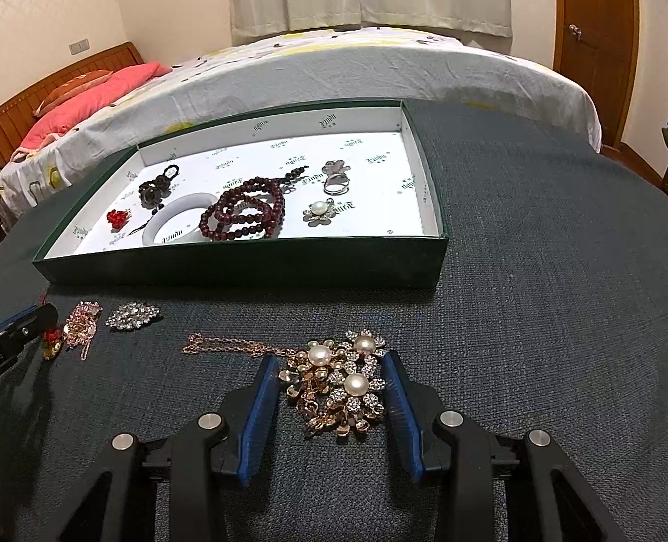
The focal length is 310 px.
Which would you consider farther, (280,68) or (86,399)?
(280,68)

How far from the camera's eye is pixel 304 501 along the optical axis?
8.9 centimetres

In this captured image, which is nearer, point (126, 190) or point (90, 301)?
point (90, 301)

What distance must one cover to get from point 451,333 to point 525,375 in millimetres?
42

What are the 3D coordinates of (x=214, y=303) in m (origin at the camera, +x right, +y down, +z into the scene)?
(-0.067, 0.018, 0.160)

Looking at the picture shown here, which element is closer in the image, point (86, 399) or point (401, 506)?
point (401, 506)

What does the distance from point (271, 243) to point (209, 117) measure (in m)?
0.510

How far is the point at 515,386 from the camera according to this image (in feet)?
0.359

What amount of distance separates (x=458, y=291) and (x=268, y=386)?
105 mm

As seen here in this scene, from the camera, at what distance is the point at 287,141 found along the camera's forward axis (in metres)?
0.292

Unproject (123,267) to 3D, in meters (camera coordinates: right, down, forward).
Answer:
(-0.133, -0.004, 0.158)

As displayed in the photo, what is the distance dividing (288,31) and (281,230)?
6.101 feet

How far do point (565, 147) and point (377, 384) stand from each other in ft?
1.219

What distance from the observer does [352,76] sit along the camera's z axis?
0.434 m

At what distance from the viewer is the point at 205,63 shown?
3.064 feet

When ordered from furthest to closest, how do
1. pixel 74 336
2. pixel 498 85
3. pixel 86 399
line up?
pixel 498 85 → pixel 74 336 → pixel 86 399

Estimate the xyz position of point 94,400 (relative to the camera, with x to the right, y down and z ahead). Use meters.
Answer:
(-0.137, 0.072, 0.121)

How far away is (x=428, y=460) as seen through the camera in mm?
59

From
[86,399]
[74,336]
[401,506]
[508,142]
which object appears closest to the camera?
[401,506]

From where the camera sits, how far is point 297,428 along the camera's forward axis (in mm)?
111

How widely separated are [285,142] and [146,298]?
0.208 m

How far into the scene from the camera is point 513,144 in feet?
0.875

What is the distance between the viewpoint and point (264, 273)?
0.152 meters
